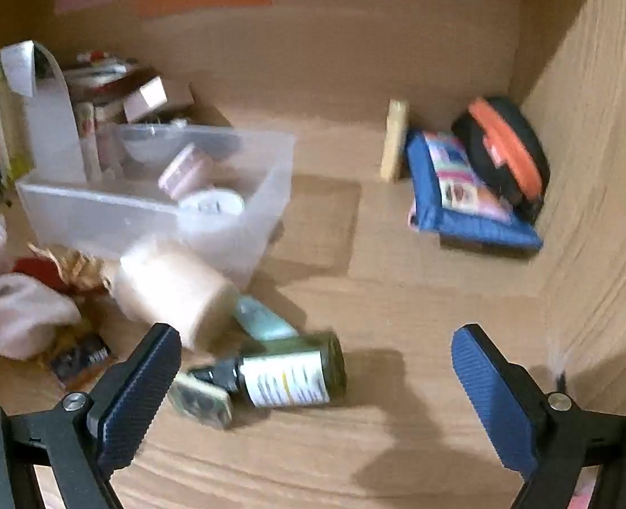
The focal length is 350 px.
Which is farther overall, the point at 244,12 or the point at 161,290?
the point at 244,12

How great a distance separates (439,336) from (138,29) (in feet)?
1.749

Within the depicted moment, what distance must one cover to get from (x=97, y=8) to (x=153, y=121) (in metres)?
0.235

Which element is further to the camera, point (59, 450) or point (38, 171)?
point (38, 171)

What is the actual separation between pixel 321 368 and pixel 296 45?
38.4cm

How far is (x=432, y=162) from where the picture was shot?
33.2cm

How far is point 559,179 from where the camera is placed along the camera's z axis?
255 millimetres

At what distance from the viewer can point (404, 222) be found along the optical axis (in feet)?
1.177

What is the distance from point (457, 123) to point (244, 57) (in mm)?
282

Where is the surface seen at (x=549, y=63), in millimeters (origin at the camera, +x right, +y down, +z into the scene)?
(239, -189, 254)

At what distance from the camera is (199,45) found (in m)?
0.394

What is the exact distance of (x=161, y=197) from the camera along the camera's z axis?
37.2 cm

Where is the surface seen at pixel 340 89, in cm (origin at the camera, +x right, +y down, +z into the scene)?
(3.6, -21.0, 41.1)

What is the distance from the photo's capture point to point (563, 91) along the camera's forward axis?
0.236 m

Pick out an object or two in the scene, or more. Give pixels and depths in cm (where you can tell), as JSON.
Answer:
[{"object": "green bottle", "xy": [289, 376], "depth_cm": 17.0}, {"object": "clear bin", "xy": [276, 174]}]

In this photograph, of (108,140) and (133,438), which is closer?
(133,438)

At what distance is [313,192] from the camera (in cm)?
39.9

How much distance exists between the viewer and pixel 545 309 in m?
0.260
